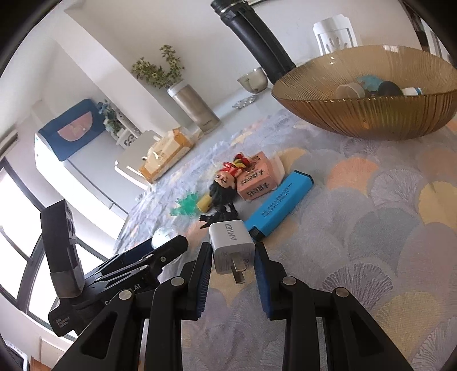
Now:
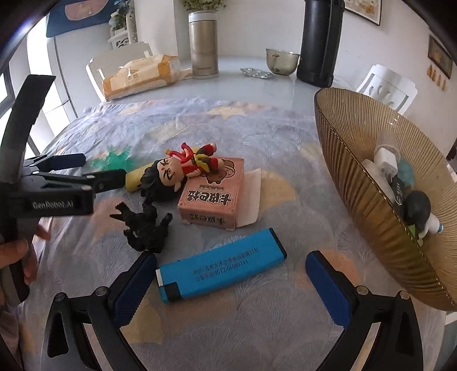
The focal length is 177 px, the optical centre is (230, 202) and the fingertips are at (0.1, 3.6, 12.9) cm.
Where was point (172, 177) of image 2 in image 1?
[227, 180]
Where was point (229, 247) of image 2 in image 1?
[275, 192]
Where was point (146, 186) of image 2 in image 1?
[214, 195]
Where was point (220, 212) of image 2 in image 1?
[261, 178]
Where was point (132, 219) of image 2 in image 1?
[213, 219]
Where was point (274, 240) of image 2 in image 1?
[299, 174]
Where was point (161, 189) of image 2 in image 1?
[224, 193]
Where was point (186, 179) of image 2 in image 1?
[236, 178]
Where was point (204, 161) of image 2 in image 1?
[239, 162]
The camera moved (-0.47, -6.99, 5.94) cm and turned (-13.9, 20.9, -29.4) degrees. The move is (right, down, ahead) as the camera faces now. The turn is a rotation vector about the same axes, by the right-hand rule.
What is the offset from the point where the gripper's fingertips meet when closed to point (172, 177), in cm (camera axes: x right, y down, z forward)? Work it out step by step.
Match in image 1: (227, 180)
Lens distortion: small
Corrected for the turn = (227, 180) rotated by (13.9, -20.9, 29.4) degrees = (185, 117)
Parallax in y = 117 - 177 = -60 px
Pixels from centre = 117 - 202 = -85 px
Depth = (focal length · move down - pixels from centre · move ahead) / parallax = (177 · (-6.99) - (-85) · 5.94) / (-60) = (-1237.23 - (-504.9)) / (-60) = -732.33 / (-60) = 12.2 cm
Right of the camera ≈ -4.2 cm
Down from the camera ≈ -1.8 cm
From the fingertips = (right, down, depth) - fingertips = (-4.2, -1.8, 12.2) - (0.1, 3.6, 12.9) = (-4.3, -5.4, -0.7) cm
Between the fingers? no
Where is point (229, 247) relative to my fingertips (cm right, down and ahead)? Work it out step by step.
Match in image 1: (275, 192)
Lens distortion: small
Corrected for the turn = (275, 192) rotated by (13.9, -20.9, 29.4) degrees = (222, 157)
Parallax in y = 157 - 247 = -90 px
Pixels from centre = 157 - 202 = -45 px
Depth = (focal length · move down - pixels from centre · move ahead) / parallax = (177 · (-6.99) - (-45) · 5.94) / (-90) = (-1237.23 - (-267.3)) / (-90) = -969.93 / (-90) = 10.8 cm
Right of the camera = (x - centre x) · depth / focal length = (229 - 230) · 10.8 / 177 = -0.1 cm
Down from the camera = (y - centre y) · depth / focal length = (247 - 202) · 10.8 / 177 = 2.7 cm
From the fingertips = (right, down, depth) - fingertips = (-0.1, 2.7, 10.8) - (0.1, 3.6, 12.9) = (-0.2, -0.9, -2.1) cm
Between the fingers? maybe
